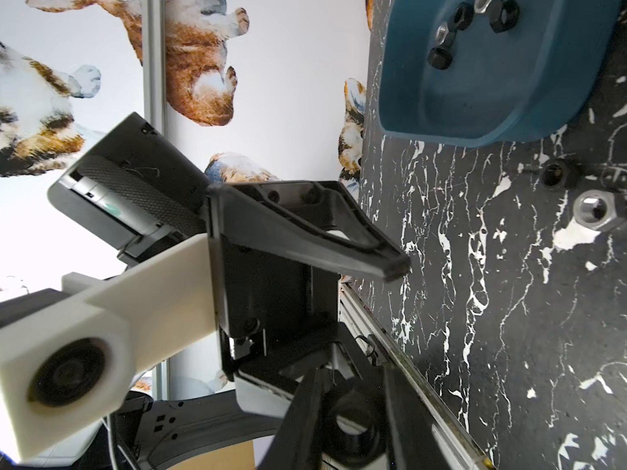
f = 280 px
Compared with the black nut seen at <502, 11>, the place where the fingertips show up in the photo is lower.
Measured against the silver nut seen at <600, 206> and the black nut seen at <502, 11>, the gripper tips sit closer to the silver nut.
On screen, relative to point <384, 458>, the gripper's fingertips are higher.
